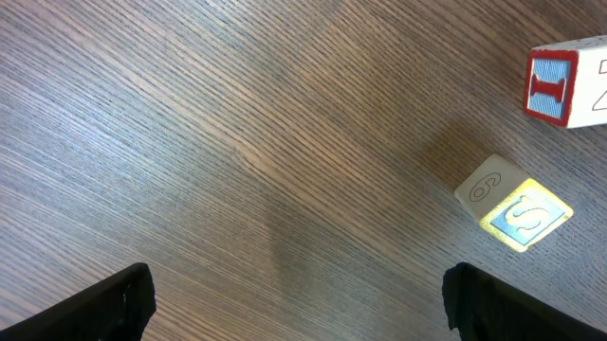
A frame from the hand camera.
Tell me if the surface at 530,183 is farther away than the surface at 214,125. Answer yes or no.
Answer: no
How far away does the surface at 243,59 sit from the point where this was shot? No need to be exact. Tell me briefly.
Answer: The surface at 243,59 sits about 15 centimetres away.
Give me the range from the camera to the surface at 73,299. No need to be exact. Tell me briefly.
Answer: Estimated at 7 centimetres.
